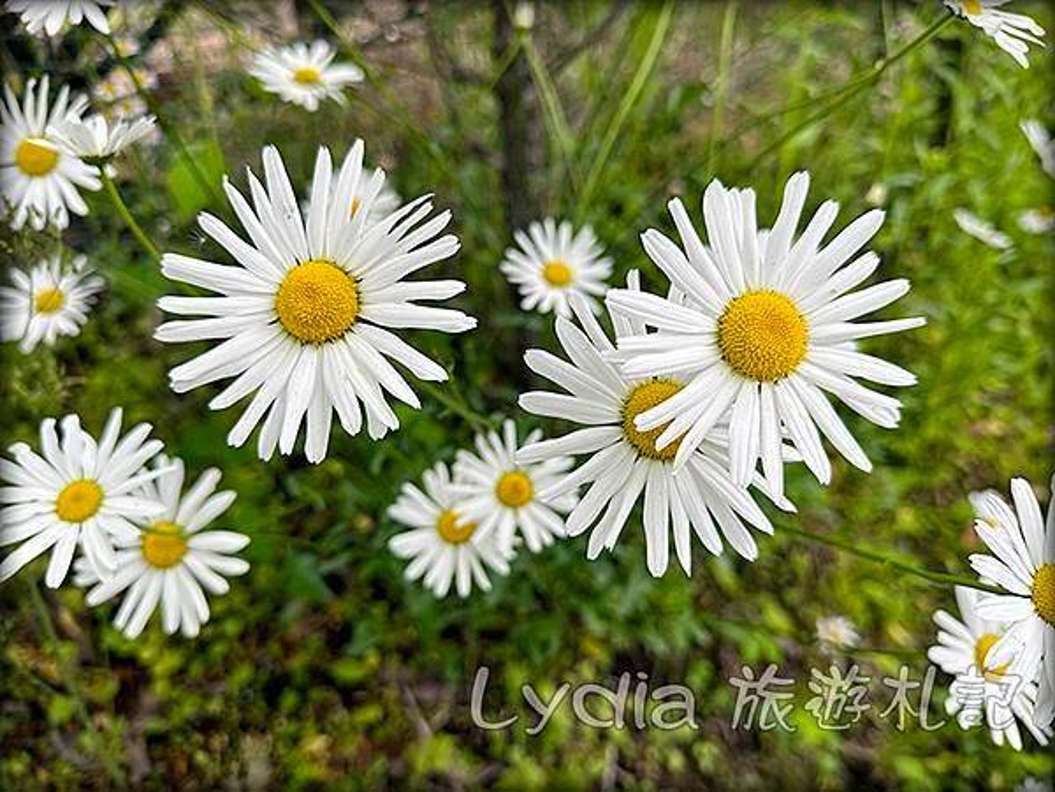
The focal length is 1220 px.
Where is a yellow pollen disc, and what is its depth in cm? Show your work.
Pixel: (762, 335)
Opposite edges: (728, 303), (797, 366)
Apparent size = √((797 − 728)² + (366 − 303)²) = 93 px
Physical size ≈ 1.5 cm
Depth = focal length × physical size ÷ apparent size = 1220 × 1.5 ÷ 93 = 19.7 cm
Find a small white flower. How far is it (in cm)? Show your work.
Pixel: (763, 331)
Opposite edges: (718, 183), (823, 483)
Apparent size = √((823 − 718)² + (483 − 183)²) = 318 px
Physical size ≈ 5.0 cm
Depth = focal length × physical size ÷ apparent size = 1220 × 5.0 ÷ 318 = 19.2 cm
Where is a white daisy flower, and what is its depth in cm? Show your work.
Pixel: (312, 307)
Opposite edges: (227, 440), (421, 198)
Apparent size = √((421 − 227)² + (440 − 198)²) = 310 px
Physical size ≈ 5.1 cm
Depth = focal length × physical size ÷ apparent size = 1220 × 5.1 ÷ 310 = 20.1 cm
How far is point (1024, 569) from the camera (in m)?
0.214
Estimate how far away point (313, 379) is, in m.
0.198
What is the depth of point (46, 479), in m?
0.243
